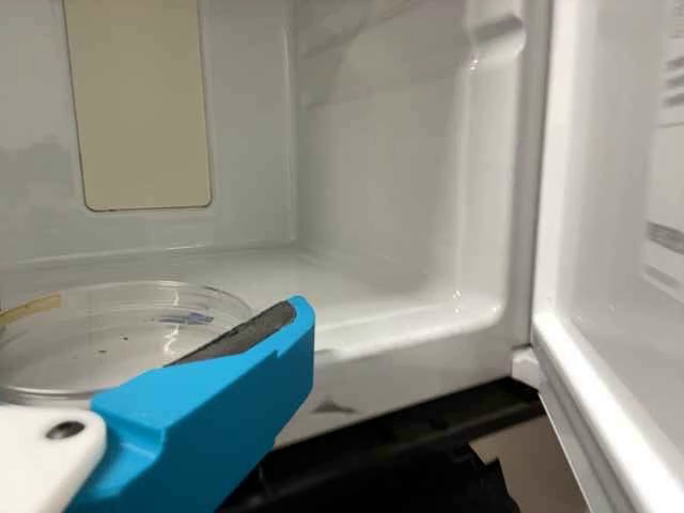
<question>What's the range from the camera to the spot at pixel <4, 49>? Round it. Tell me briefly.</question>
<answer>It's roughly 29 centimeters from the lens.</answer>
